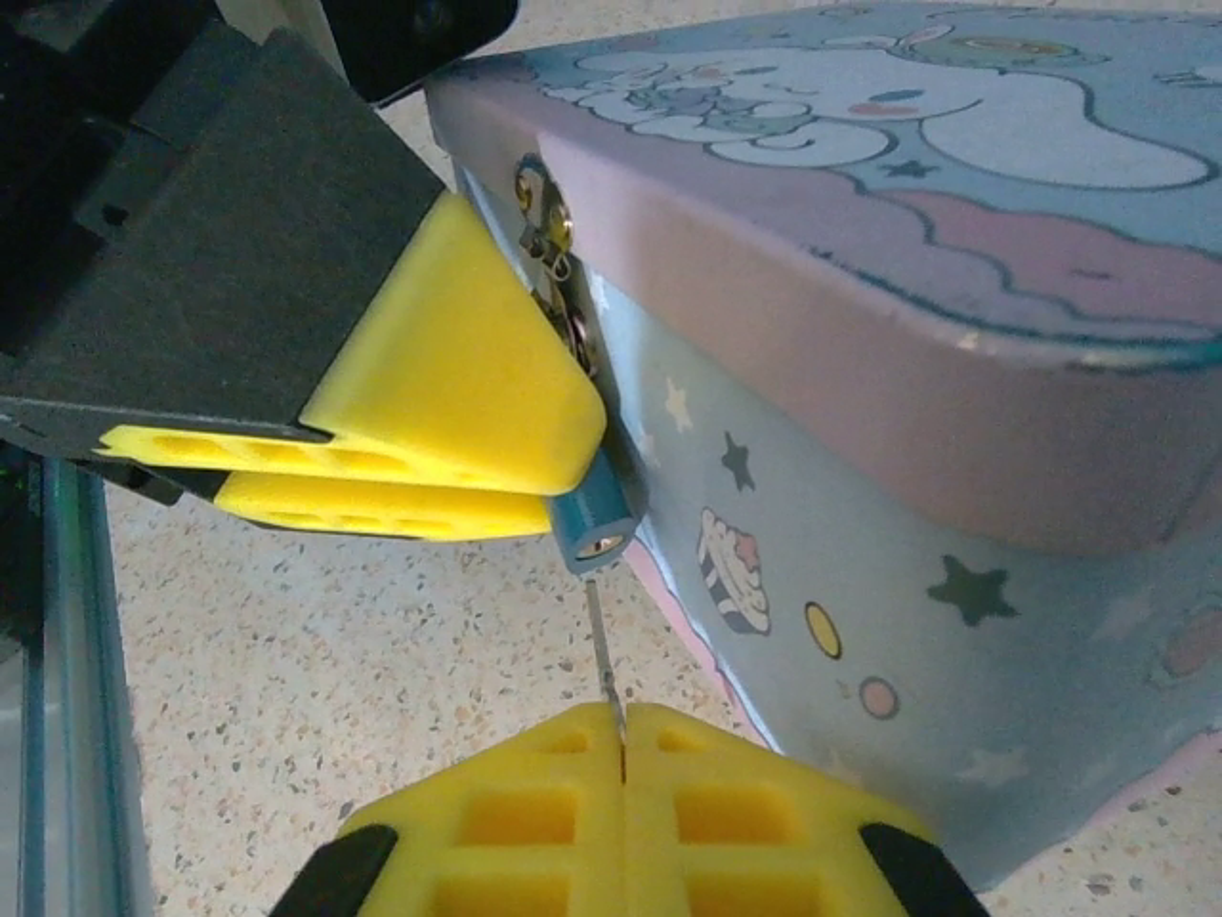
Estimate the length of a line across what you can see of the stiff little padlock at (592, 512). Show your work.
Physical size ≈ 1.3 cm
Endpoints: (552, 530), (627, 497)
Size in the image = √((627 − 552)² + (530 − 497)²) = 82 px
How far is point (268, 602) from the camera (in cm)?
26.1
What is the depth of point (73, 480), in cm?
36.3
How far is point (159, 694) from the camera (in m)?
0.257
